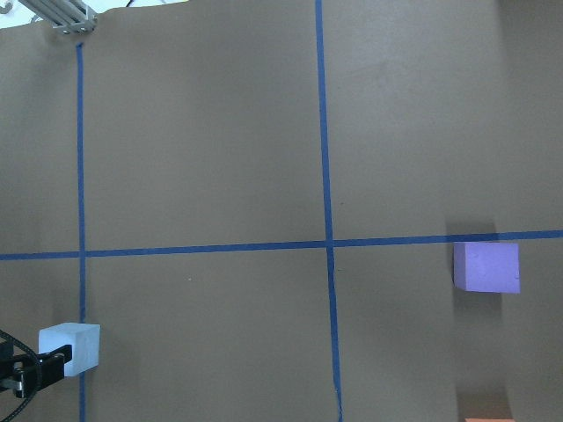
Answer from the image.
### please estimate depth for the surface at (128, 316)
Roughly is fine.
~62 cm.

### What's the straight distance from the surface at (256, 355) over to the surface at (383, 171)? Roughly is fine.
~32 cm.

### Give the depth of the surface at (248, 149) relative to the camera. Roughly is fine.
~62 cm.

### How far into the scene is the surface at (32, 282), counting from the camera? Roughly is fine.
~66 cm.

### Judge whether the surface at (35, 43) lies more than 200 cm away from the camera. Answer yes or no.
No.

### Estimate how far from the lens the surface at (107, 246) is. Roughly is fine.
~64 cm.

